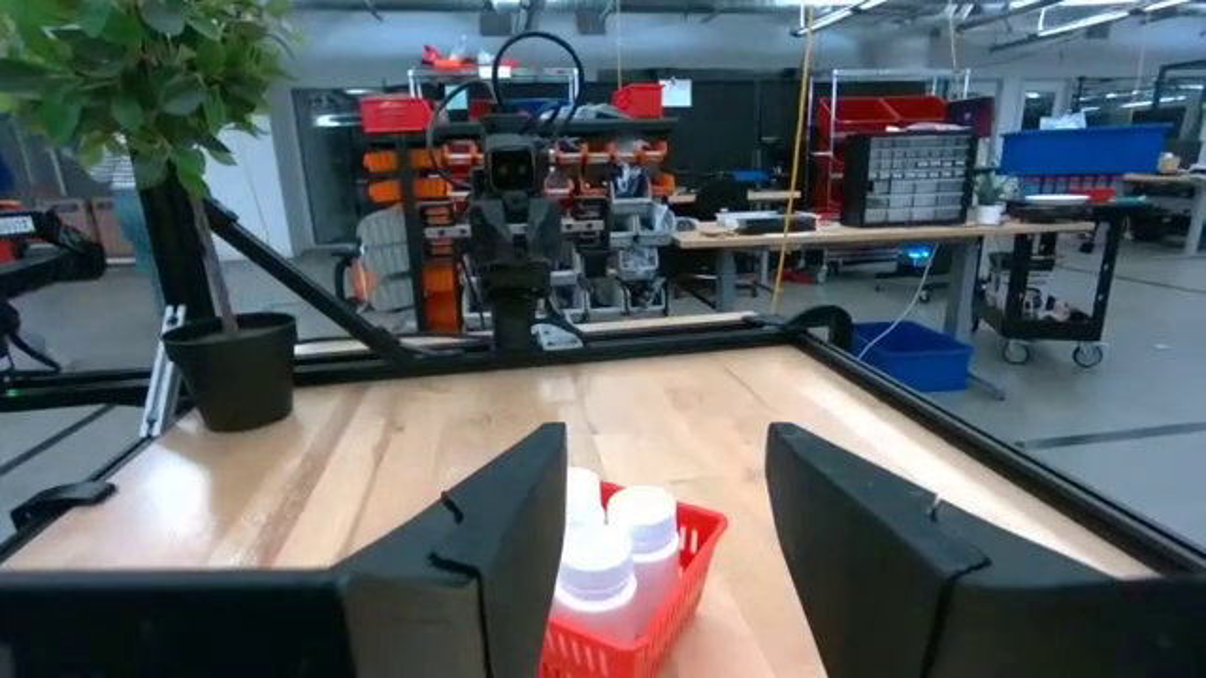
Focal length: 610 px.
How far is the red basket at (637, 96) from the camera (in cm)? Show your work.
Actual span ≈ 18.1 cm
Edge pixels: (613, 100), (662, 100)
Span in pixels = 662 - 613 = 49 px
Distance from the camera = focal length × actual span / span in pixels = 610 × 18.1 / 49 = 225.3 cm
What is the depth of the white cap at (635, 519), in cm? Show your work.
Actual span ≈ 3.4 cm
Edge pixels: (609, 519), (675, 519)
Span in pixels = 675 - 609 = 66 px
Distance from the camera = focal length × actual span / span in pixels = 610 × 3.4 / 66 = 31.4 cm
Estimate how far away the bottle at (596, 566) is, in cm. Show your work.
Actual span ≈ 4.7 cm
Edge pixels: (594, 631), (598, 525)
Span in pixels = √((598 - 594)² + (631 - 525)²) = 106 px
Distance from the camera = focal length × actual span / span in pixels = 610 × 4.7 / 106 = 27.0 cm
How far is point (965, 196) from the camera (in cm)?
252.1
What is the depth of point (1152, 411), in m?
2.433
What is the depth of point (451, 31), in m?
4.421
